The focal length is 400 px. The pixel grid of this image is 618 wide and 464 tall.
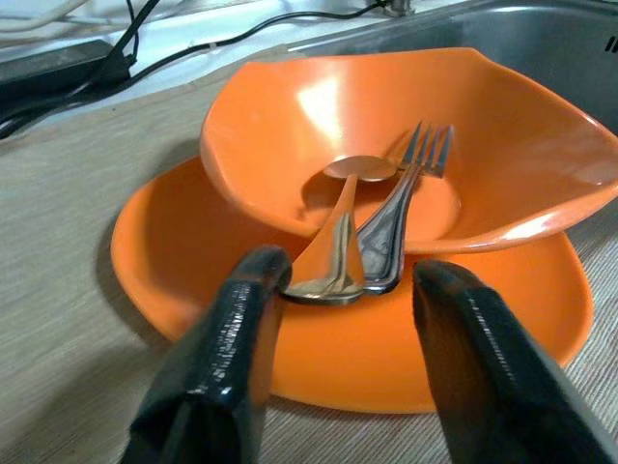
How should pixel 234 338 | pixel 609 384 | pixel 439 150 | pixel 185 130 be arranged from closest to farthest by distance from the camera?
1. pixel 234 338
2. pixel 609 384
3. pixel 439 150
4. pixel 185 130

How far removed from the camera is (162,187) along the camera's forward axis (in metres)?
0.228

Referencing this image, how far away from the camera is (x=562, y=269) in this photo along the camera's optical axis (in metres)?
0.182

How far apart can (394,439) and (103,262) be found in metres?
0.165

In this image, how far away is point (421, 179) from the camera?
245 mm

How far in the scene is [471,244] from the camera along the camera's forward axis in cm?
13.7

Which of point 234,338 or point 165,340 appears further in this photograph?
point 165,340

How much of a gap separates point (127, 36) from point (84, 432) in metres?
0.381

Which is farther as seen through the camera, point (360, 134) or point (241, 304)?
point (360, 134)

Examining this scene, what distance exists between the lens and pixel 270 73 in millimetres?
249

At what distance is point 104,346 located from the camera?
16.8 centimetres

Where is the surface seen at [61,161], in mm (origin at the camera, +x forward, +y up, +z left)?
(284, 56, 183)

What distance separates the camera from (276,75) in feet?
0.824

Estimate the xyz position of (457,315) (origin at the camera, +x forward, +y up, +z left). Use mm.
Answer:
(73, -15, -28)

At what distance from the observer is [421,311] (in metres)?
0.096

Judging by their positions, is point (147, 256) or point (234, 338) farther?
point (147, 256)

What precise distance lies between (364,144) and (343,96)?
0.036m

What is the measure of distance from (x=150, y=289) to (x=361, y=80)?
0.635ft

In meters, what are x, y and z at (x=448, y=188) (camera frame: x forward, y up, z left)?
(0.237, 0.030, -0.085)

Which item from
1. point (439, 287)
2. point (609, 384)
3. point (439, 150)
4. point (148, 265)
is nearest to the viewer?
point (439, 287)

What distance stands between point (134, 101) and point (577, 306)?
0.376m

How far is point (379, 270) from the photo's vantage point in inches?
5.16

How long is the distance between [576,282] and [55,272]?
25.5 centimetres
